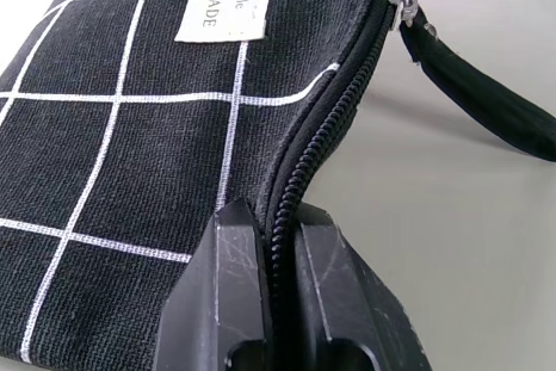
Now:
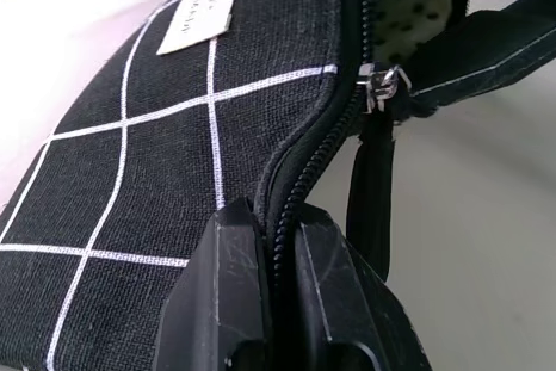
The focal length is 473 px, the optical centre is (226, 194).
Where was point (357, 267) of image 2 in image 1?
on the gripper
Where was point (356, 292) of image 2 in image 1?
on the gripper
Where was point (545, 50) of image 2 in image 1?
out of view
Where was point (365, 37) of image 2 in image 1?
moved
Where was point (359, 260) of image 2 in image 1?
on the gripper
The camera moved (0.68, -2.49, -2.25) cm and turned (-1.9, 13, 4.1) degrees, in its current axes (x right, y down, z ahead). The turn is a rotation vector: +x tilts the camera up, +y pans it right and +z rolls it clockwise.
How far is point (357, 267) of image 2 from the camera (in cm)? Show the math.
Same point in image 1: it moves with the camera, so can't triangulate
Estimated depth ≈ 7.0 cm
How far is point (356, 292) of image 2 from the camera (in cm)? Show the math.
Same point in image 1: it moves with the camera, so can't triangulate
Estimated depth ≈ 6.6 cm
